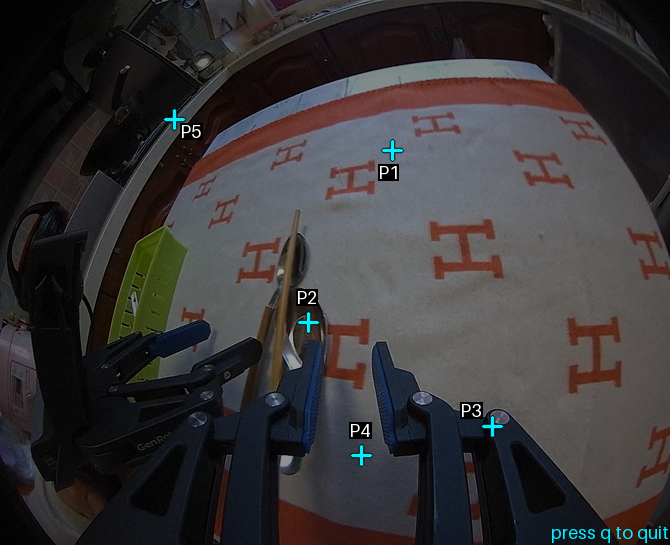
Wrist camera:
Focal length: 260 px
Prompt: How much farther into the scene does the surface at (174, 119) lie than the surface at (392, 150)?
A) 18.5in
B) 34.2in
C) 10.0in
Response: C)

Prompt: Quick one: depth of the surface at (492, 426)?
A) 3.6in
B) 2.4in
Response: B)

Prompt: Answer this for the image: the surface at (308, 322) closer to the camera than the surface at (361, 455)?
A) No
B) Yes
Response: A)

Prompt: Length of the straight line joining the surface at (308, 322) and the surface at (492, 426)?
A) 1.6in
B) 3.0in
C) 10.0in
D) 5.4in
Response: D)

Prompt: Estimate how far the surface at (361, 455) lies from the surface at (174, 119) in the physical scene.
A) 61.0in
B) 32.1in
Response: B)

